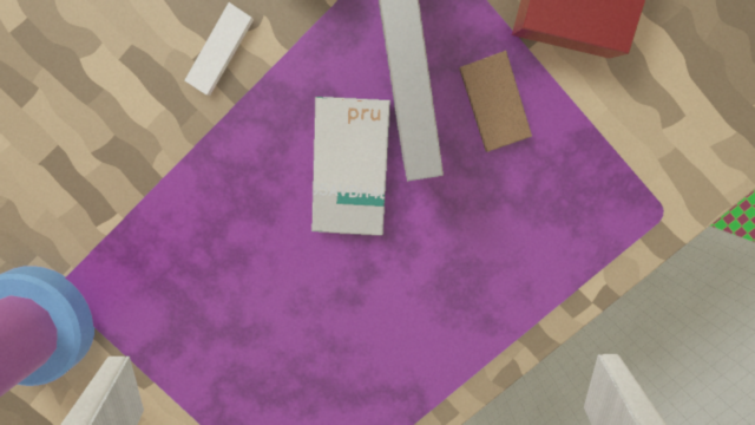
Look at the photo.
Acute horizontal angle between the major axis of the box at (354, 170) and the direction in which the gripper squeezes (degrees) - 87°
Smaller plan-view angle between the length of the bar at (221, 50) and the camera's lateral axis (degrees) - 57°
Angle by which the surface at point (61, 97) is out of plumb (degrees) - 90°
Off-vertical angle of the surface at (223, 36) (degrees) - 90°
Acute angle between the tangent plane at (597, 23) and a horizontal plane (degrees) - 0°
